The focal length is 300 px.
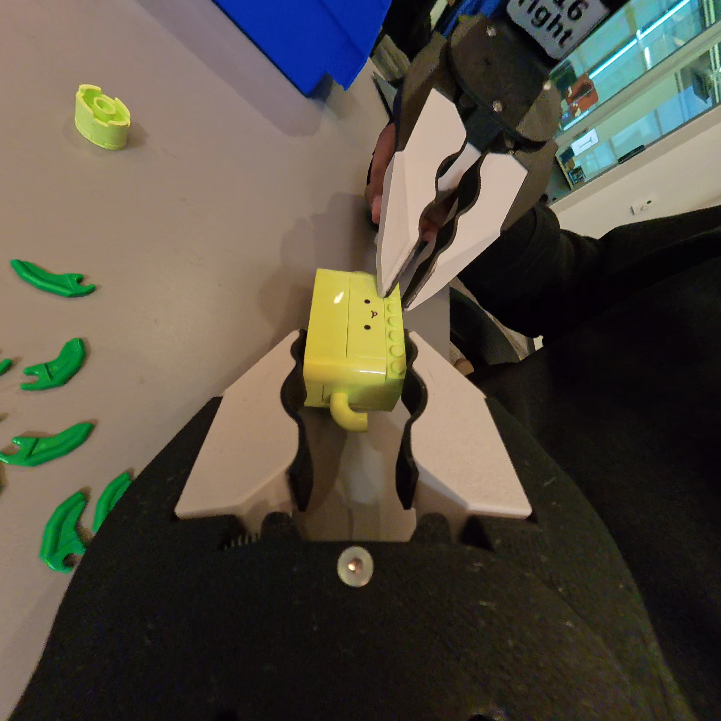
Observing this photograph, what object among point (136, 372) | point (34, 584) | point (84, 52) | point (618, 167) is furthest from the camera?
point (618, 167)

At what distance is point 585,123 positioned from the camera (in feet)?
9.532

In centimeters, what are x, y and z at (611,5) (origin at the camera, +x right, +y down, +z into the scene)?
(10.9, -15.4, 13.1)

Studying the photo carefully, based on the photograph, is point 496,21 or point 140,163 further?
point 496,21

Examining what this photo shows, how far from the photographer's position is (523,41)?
160mm

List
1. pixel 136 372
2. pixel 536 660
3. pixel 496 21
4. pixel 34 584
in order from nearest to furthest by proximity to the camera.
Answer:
1. pixel 536 660
2. pixel 34 584
3. pixel 136 372
4. pixel 496 21

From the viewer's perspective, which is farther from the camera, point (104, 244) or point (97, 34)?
point (97, 34)

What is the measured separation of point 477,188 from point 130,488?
0.571 ft

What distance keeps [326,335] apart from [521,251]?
24.8 cm

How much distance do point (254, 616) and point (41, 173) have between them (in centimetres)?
15.3

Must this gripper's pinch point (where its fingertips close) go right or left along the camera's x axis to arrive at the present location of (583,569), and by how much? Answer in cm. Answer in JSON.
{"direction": "right", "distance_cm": 3.9}

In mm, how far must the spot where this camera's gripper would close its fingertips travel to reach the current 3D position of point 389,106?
341

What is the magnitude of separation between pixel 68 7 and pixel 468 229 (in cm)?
19.9

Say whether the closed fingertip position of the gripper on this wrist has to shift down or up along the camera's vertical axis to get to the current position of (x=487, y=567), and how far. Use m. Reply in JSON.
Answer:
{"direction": "down", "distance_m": 0.049}

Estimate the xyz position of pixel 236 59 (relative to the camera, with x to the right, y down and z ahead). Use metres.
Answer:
(-0.081, -0.196, 0.197)

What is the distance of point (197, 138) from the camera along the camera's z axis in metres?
0.156

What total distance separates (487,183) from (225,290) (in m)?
0.136

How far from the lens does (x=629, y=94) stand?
8.633ft

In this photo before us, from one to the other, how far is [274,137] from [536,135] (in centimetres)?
15.7

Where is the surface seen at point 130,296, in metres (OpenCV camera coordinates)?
(-0.085, -0.024, 0.112)

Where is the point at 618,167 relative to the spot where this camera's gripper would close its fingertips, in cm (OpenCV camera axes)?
(191.6, -142.0, 209.2)

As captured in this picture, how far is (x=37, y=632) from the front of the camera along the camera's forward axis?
0.075 metres

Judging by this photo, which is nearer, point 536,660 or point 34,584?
point 536,660

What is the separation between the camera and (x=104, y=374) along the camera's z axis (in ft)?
0.328

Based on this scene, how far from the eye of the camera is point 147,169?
5.22 inches

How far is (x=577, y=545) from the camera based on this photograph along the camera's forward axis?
57 millimetres

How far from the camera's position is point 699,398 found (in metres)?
0.179
